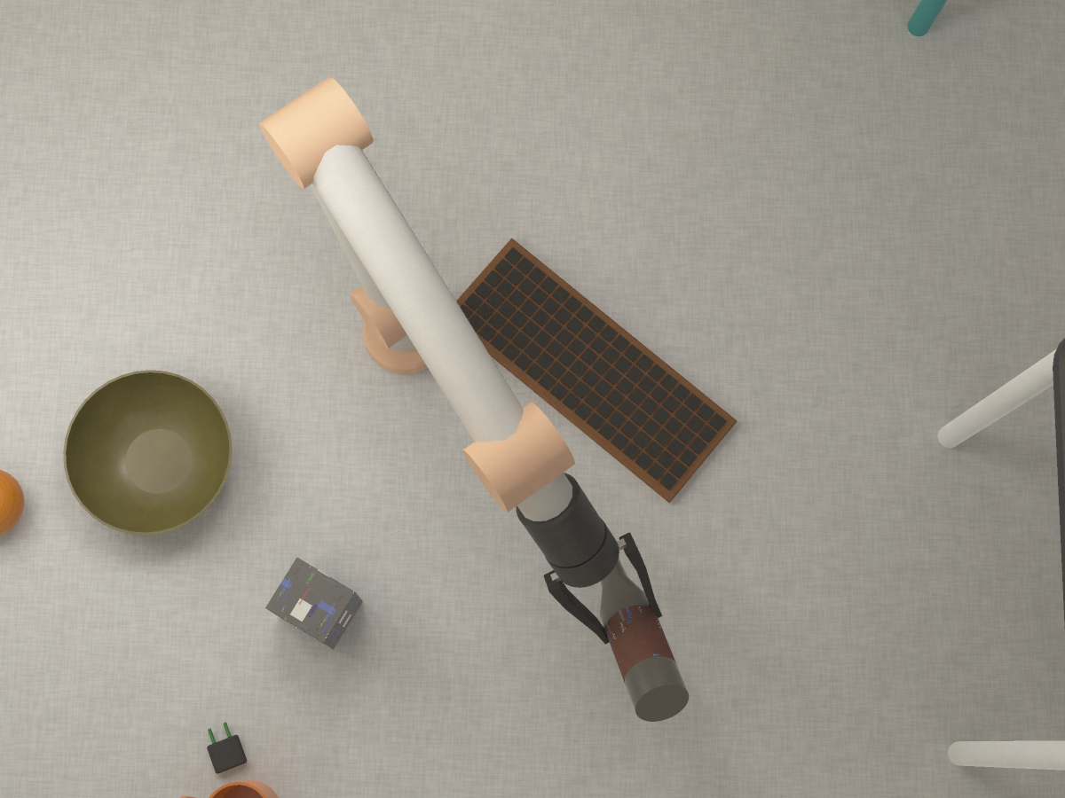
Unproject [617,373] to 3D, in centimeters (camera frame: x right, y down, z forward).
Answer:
(10.3, -3.1, 203.9)

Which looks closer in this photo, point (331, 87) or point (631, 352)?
point (331, 87)

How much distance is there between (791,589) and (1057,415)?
0.495 metres

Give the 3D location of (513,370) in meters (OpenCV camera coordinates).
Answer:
(-0.023, -0.035, 2.039)

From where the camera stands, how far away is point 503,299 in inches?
80.84

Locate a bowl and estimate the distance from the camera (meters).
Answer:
(147, 452), 2.014 meters

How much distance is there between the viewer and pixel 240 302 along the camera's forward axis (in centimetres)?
206.0

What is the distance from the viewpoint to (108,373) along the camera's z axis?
203.7 cm

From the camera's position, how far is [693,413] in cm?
203.5

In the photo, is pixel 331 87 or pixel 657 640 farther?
pixel 657 640

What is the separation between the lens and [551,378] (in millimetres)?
2035

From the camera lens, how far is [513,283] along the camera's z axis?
6.752ft

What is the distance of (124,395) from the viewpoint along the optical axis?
1.995 metres

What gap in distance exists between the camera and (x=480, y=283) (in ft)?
6.758

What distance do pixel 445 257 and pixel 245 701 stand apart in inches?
23.20

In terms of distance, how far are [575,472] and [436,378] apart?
1.392 ft

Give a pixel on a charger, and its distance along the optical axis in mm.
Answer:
(225, 752), 1937 mm

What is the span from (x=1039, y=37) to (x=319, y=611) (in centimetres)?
117.5

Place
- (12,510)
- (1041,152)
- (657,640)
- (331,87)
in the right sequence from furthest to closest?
(1041,152) → (12,510) → (657,640) → (331,87)
